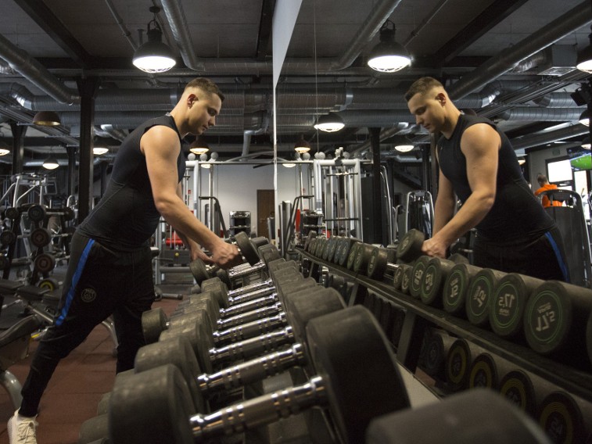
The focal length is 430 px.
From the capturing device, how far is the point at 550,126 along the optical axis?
1023cm

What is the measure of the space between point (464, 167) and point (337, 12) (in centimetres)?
322

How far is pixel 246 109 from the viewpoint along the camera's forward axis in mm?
7070

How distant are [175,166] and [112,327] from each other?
2096 millimetres

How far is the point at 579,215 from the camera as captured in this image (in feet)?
14.1

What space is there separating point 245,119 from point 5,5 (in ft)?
12.8

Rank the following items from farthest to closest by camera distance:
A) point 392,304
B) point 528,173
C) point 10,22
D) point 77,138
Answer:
1. point 528,173
2. point 77,138
3. point 10,22
4. point 392,304

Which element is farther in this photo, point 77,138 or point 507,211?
point 77,138

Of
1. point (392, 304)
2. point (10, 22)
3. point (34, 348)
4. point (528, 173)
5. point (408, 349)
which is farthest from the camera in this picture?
point (528, 173)

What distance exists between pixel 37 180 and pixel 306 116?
429cm

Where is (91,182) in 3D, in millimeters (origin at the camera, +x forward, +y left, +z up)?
(5972, 2853, 552)

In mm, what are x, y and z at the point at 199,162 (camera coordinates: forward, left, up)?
(6603, 1481, 909)

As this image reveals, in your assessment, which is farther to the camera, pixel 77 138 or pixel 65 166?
pixel 65 166

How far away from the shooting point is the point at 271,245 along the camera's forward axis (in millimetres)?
2114

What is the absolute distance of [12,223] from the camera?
4563mm

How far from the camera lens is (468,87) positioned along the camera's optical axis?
570 centimetres

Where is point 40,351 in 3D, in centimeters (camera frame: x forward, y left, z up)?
(147, 88, -45)

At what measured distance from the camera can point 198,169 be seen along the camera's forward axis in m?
6.64

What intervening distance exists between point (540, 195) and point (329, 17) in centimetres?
308

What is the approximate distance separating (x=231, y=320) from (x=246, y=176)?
36.8ft

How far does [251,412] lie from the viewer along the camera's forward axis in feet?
1.67

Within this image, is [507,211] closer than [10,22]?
Yes

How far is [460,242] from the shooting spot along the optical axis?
4.91 meters
